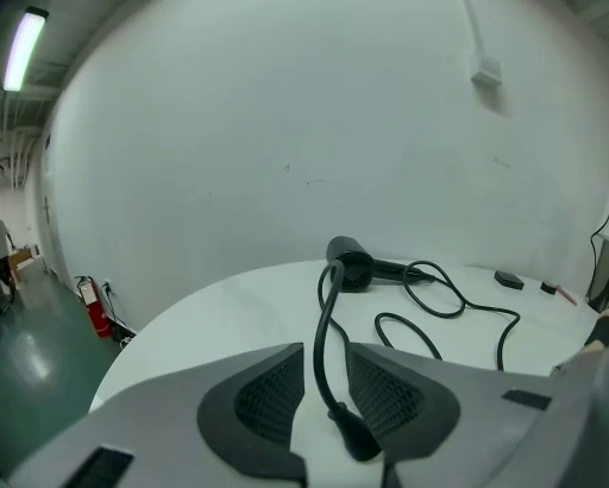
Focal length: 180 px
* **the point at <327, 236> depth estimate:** 465 millimetres
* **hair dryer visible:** 1
